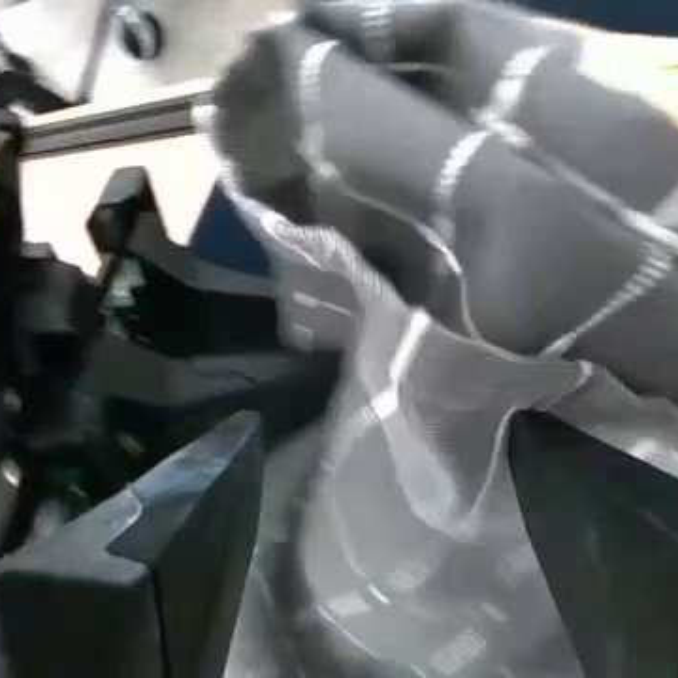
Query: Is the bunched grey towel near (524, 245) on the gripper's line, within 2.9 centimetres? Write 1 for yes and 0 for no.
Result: 0
